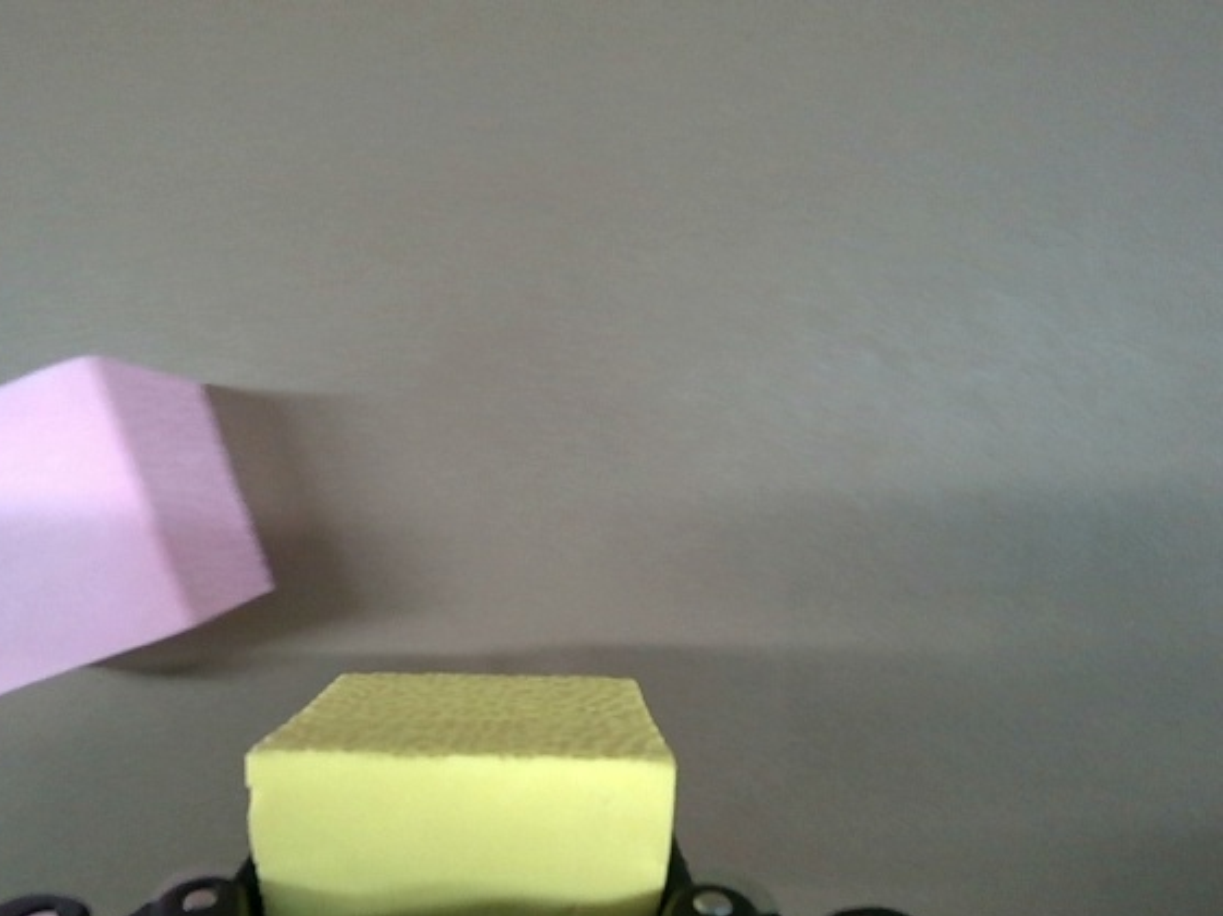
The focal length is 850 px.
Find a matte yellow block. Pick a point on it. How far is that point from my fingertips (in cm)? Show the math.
Where the fingertips would meet: pixel (479, 852), depth ~ 16.4 cm
Matte yellow block: pixel (461, 834), depth ~ 11.3 cm
Forward = object depth - fingertip depth = 11.3 - 16.4 = -5.1 cm
Right of the fingertips ~ 0.1 cm
Down from the fingertips ~ -2.2 cm
Distance = sqrt(forward**2 + right**2 + down**2) = sqrt((-5.1)**2 + 0.1**2 + (-2.2)**2) = 5.6 cm
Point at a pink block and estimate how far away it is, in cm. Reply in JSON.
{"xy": [49, 524], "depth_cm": 17.3}
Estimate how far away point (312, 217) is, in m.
0.224
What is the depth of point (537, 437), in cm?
22.8
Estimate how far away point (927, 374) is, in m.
0.226
